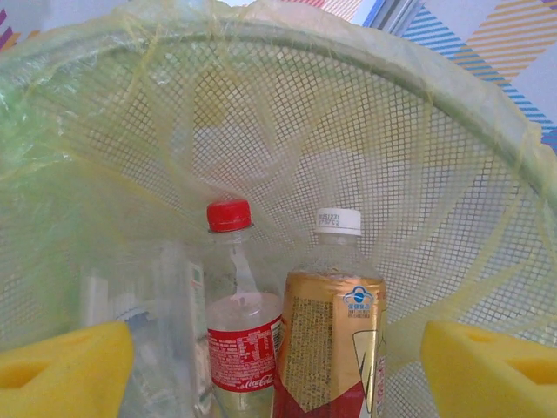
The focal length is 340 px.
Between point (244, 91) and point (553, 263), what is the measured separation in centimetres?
16.9

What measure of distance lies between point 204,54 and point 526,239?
0.17m

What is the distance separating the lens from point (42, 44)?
0.10 m

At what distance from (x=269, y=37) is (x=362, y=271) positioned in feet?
0.48

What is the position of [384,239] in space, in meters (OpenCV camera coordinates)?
(0.073, 0.020, 0.227)

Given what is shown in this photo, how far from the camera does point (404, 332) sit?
24.0 centimetres

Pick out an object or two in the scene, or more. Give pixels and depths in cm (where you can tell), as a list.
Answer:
- mesh bin (418,174)
- red-capped cola bottle (239,340): 22.5 cm

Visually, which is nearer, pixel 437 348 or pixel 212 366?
pixel 437 348

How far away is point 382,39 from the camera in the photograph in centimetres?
16.1

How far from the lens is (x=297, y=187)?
0.23 metres

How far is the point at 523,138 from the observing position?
0.16 meters

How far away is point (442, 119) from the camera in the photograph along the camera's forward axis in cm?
17.3

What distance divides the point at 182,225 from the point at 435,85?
168mm

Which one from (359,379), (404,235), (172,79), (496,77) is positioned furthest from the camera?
(496,77)

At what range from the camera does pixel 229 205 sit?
0.23 metres

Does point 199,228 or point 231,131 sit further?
point 199,228

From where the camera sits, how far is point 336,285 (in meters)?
0.20

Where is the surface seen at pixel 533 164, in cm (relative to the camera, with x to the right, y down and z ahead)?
(12.4, -2.2, 16.0)
